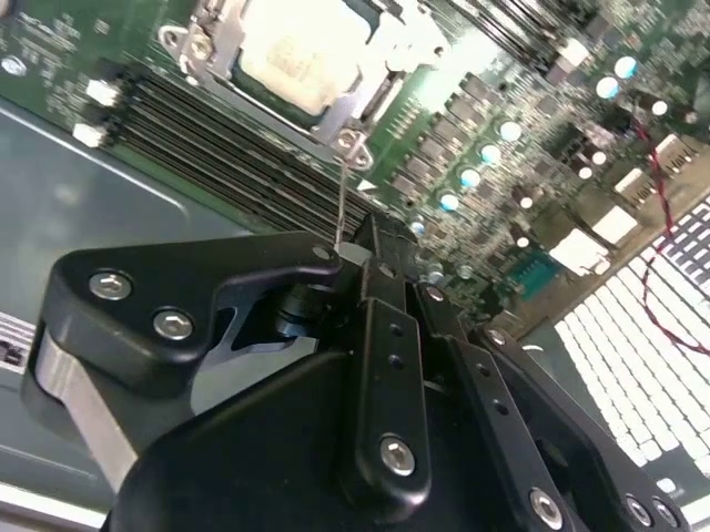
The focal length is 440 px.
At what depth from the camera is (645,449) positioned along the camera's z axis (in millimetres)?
152

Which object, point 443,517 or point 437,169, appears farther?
point 437,169

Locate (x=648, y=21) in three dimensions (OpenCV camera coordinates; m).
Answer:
(0.118, -0.096, 0.173)

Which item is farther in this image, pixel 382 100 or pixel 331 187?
pixel 331 187

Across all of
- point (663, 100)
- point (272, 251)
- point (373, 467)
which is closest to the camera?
point (373, 467)

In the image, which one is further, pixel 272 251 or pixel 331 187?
pixel 331 187

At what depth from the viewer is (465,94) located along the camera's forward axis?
188 mm

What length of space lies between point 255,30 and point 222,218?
9.0 cm

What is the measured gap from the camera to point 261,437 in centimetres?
6.3

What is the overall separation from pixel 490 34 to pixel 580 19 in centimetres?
3.3

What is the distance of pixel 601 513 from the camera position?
77mm

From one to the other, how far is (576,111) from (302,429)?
18.8 cm

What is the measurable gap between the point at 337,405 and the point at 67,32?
0.193 metres

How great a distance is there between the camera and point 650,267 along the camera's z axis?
183mm

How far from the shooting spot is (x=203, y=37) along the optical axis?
0.172 m

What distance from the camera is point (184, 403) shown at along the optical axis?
70 millimetres

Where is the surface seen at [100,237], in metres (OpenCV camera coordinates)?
(-0.122, -0.013, 0.211)

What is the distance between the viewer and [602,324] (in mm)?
190

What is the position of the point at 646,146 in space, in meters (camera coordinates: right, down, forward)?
(0.128, -0.051, 0.190)

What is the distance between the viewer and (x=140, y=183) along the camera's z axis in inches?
8.08

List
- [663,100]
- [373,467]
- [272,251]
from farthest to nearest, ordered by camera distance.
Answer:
[663,100] > [272,251] > [373,467]

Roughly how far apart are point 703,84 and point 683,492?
0.163 m

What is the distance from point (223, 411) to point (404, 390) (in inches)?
1.18
